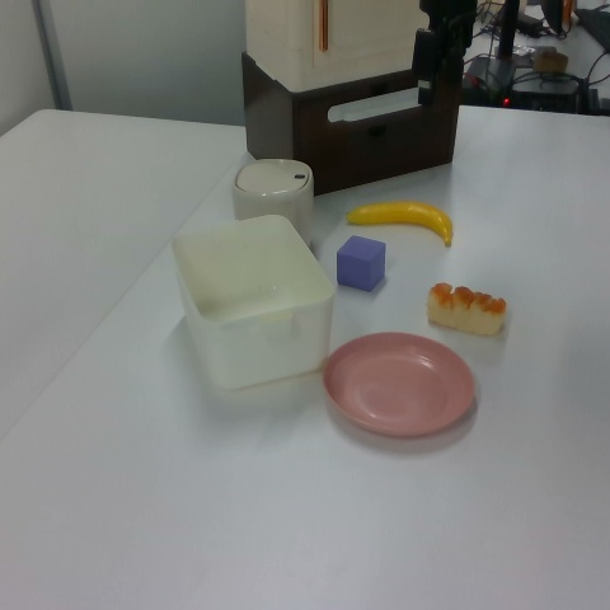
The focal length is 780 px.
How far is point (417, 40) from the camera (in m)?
1.00
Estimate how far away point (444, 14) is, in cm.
99.8
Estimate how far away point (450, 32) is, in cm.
102.4
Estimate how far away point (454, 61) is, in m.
1.10
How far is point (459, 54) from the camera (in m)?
1.09
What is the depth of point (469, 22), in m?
1.08
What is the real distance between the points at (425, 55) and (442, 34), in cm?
4.1
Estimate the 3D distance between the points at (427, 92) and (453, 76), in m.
0.10
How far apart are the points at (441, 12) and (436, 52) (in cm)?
5.8
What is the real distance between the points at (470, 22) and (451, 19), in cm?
7.2
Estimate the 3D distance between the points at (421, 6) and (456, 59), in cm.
11.6
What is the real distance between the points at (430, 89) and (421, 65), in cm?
3.4
